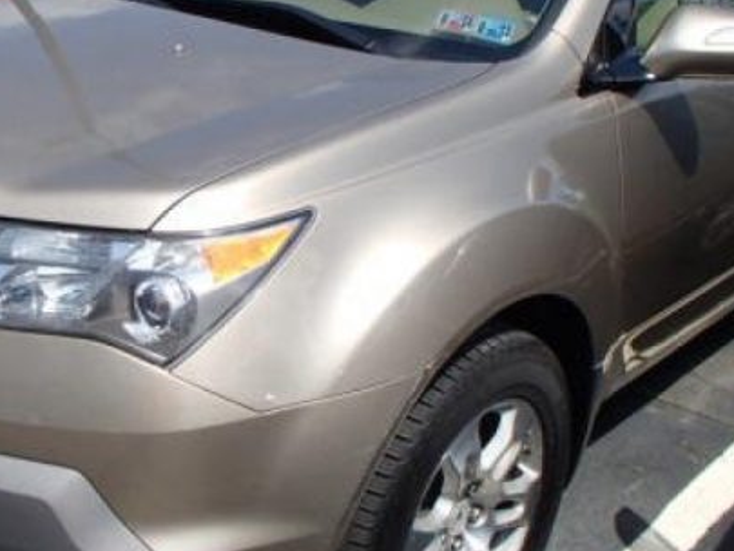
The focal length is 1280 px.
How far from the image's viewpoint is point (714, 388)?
423cm

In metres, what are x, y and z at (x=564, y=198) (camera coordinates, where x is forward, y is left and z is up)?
(2.58, -0.39, 0.15)

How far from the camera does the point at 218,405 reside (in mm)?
1977

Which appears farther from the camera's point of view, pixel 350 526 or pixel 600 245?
pixel 600 245

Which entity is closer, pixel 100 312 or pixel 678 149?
pixel 100 312

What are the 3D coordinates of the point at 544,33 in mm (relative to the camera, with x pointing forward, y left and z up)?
(2736, -378, 517)

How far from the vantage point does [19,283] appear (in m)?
2.01

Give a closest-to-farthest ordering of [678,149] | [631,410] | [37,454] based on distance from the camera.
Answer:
[37,454] → [678,149] → [631,410]

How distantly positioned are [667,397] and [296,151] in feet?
7.50

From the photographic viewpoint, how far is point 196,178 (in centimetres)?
208

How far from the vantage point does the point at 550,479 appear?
2.76m

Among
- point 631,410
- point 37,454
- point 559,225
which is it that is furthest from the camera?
point 631,410

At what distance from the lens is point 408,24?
9.23 feet

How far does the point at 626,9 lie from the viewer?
294 cm

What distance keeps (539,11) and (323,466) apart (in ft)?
4.06

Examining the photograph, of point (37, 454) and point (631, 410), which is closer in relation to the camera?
point (37, 454)

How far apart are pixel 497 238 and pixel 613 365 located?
2.47ft

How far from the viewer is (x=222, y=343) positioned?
199 cm

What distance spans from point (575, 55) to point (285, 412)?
3.76 feet

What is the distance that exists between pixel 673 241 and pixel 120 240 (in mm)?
1527

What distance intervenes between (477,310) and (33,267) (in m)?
0.78

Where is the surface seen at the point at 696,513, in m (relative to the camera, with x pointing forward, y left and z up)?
(3.48, -0.86, -0.63)

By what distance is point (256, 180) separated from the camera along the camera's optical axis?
2.09 m
